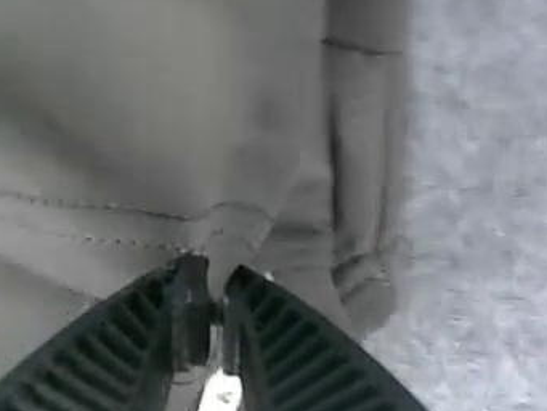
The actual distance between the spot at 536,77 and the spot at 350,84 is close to 44 mm.
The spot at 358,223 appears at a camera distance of 165 mm.
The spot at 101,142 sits 151 mm from the camera.
